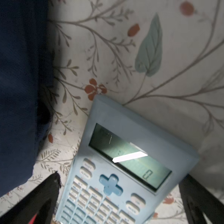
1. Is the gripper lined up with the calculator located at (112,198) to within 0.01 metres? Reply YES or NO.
NO
